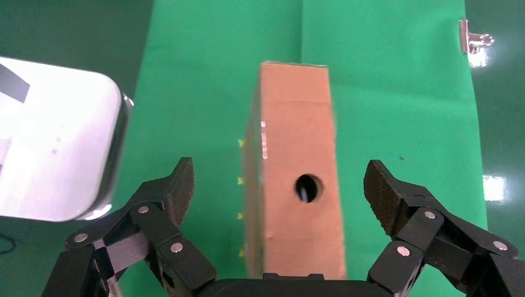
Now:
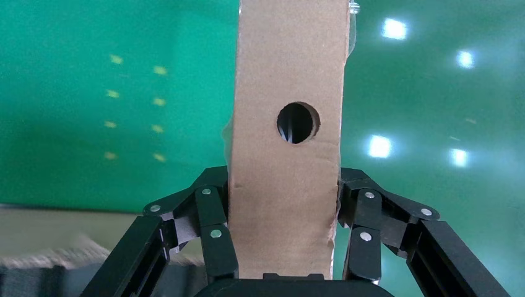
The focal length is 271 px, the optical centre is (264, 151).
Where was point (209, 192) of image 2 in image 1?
on the gripper
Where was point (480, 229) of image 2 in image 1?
out of view
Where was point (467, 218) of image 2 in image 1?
out of view
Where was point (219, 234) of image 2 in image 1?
on the gripper
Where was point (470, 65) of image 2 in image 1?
out of view
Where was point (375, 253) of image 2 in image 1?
on the gripper
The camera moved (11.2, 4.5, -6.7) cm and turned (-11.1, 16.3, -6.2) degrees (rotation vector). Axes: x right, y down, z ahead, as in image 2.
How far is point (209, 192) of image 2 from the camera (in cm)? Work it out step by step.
In image 1: it moves with the camera, so can't triangulate
Estimated depth: about 11.8 cm
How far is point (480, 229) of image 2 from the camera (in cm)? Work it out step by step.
In image 1: out of view, so can't triangulate
Estimated depth: about 57.2 cm
